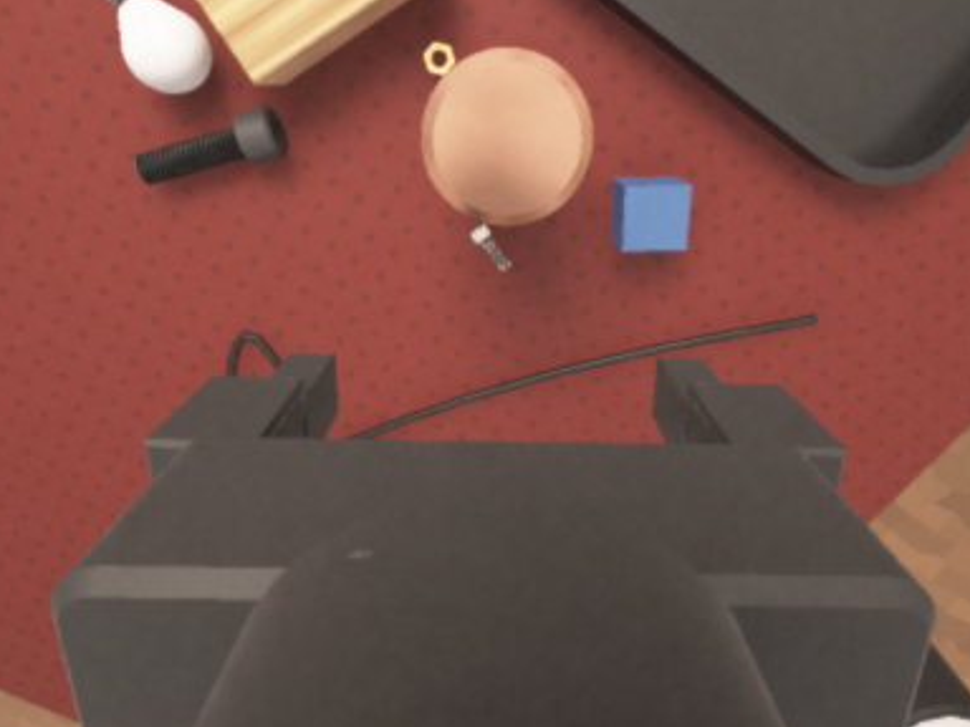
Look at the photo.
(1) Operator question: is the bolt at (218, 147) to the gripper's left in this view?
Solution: yes
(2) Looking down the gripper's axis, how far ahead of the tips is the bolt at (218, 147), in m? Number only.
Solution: 0.16
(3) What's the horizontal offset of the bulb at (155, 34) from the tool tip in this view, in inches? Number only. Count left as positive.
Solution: 6
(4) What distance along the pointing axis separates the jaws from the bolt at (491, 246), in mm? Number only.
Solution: 175
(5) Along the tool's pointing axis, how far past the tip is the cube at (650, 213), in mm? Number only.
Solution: 151
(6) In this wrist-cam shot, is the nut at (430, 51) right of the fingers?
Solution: no
